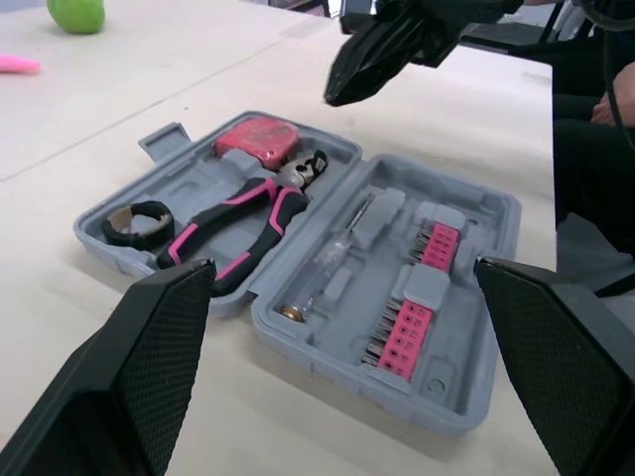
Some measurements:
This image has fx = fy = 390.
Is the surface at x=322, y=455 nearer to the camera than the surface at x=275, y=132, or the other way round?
The surface at x=322, y=455.
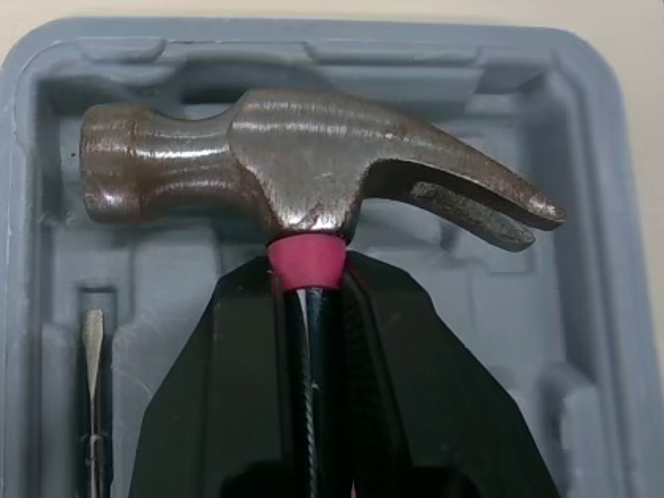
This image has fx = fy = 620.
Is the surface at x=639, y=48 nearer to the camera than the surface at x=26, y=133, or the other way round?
The surface at x=26, y=133.
